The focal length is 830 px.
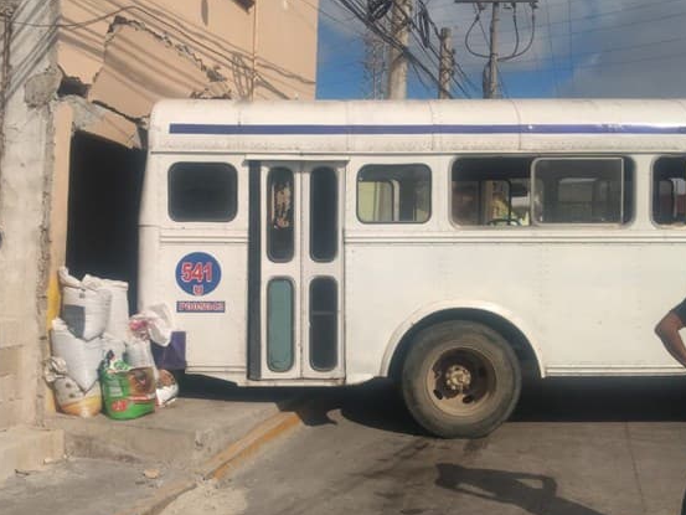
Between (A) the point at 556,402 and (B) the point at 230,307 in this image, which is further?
(A) the point at 556,402

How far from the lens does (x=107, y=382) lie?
22.2 feet

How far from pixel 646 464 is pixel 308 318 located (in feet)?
9.95

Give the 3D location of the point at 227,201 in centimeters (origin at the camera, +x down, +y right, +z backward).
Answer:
(-50, -104, -744)

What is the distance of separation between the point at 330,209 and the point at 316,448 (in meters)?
2.11

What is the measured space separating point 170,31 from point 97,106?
93.2 inches

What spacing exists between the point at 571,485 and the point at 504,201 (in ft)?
8.48

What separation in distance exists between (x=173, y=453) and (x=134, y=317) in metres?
1.48

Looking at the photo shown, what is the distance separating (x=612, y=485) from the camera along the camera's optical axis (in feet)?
20.2

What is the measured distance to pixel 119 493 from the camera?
5.65m

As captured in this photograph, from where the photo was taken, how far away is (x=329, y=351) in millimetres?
7399

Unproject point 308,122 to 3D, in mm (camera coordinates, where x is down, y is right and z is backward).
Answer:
(-1216, -314, -7457)

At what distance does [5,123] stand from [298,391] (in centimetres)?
384

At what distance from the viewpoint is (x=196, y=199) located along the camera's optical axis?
743cm

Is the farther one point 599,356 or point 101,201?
point 101,201

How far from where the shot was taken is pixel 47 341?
6.82 m

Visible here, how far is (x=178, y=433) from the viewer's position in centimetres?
630

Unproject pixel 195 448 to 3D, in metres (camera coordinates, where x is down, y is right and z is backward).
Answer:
(1.46, -1.13, -6.28)

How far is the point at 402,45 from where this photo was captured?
12.7m

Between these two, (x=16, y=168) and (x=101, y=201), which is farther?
(x=101, y=201)

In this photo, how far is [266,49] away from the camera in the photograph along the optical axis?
42.5 ft
